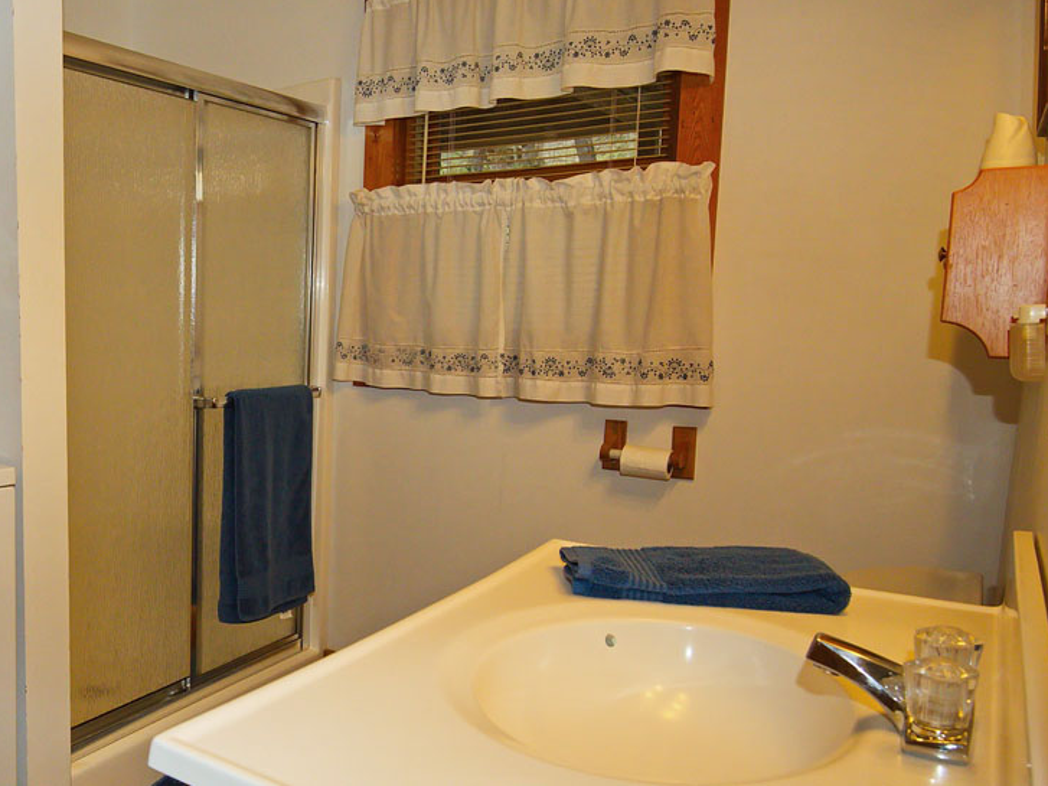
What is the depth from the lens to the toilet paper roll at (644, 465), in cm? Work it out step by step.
Edge pixels: (618, 460), (670, 465)
Real size parallel to the image plane ≈ 12.9 cm
Apparent size = √((670 - 618)² + (465 - 460)²) = 52 px
Focal length ≈ 820 px
Depth = focal length · real size / apparent size = 820 · 12.9 / 52 = 203.4 cm
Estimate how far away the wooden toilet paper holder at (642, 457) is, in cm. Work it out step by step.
Edge pixels: (599, 447), (696, 455)
Real size parallel to the image plane ≈ 24.5 cm
Apparent size = √((696 - 599)² + (455 - 447)²) = 97 px
Depth = focal length · real size / apparent size = 820 · 24.5 / 97 = 207.1 cm
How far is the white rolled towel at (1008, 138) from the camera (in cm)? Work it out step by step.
Edge pixels: (1007, 113), (1007, 168)
Real size parallel to the image plane ≈ 8.0 cm
Apparent size = 168 - 113 = 55 px
Depth = focal length · real size / apparent size = 820 · 8.0 / 55 = 119.3 cm
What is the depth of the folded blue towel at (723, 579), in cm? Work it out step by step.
Edge pixels: (562, 563), (848, 585)
Real size parallel to the image plane ≈ 36.6 cm
Apparent size = √((848 - 562)² + (585 - 563)²) = 287 px
Depth = focal length · real size / apparent size = 820 · 36.6 / 287 = 104.6 cm
